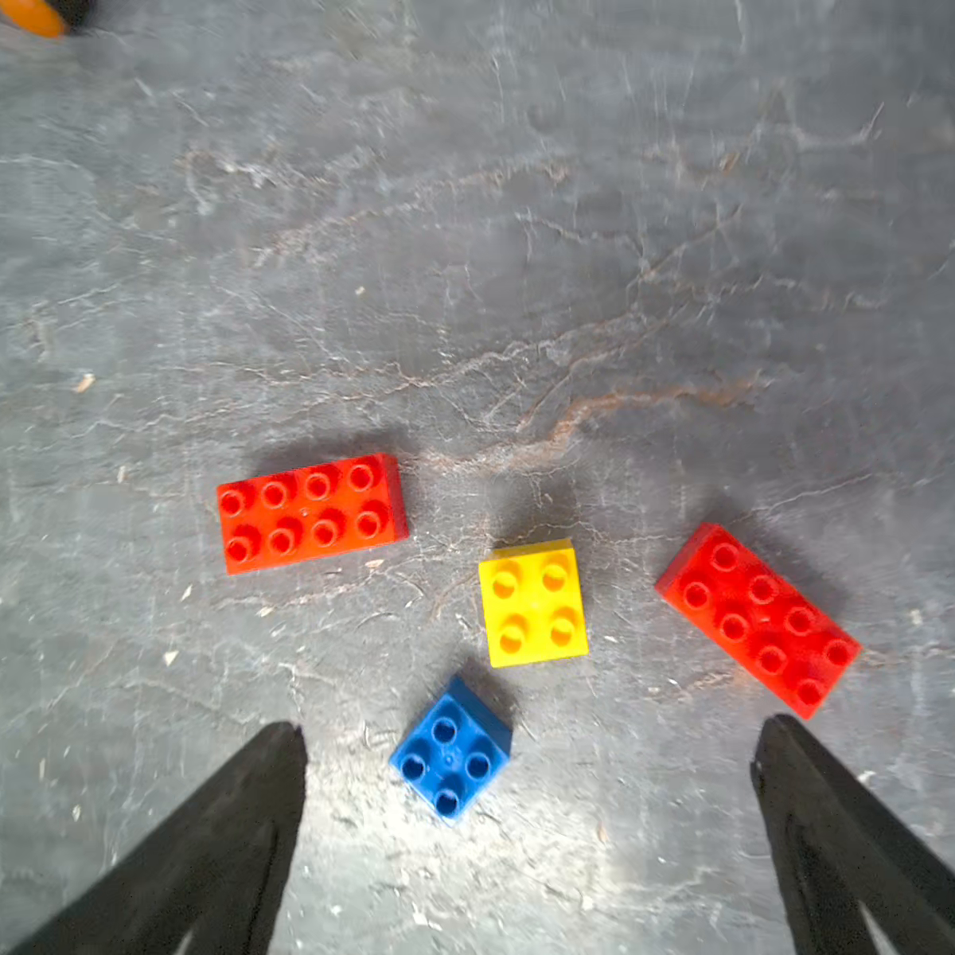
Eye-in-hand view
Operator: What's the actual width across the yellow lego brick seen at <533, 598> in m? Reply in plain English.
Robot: That'd be about 0.032 m.
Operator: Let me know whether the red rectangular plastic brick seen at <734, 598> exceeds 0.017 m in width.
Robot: Yep
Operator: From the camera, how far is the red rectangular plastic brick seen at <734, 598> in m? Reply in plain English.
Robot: Close to 0.191 m.
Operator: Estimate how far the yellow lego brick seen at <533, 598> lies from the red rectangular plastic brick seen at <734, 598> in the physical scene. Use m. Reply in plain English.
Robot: Straight line: 0.074 m.
